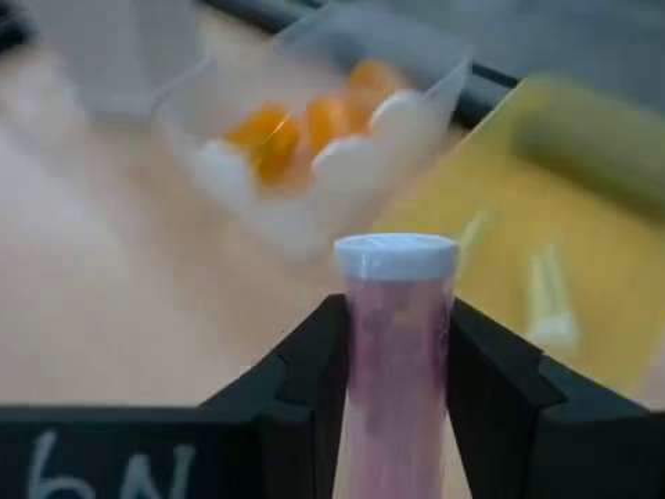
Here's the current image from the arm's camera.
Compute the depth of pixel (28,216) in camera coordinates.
33.0 cm.

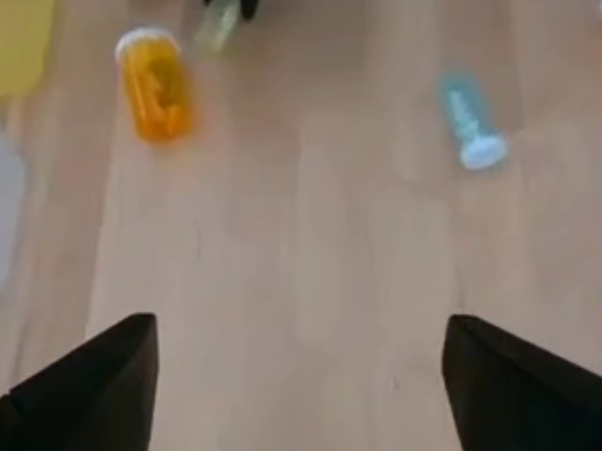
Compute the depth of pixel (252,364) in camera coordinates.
40.4 cm.

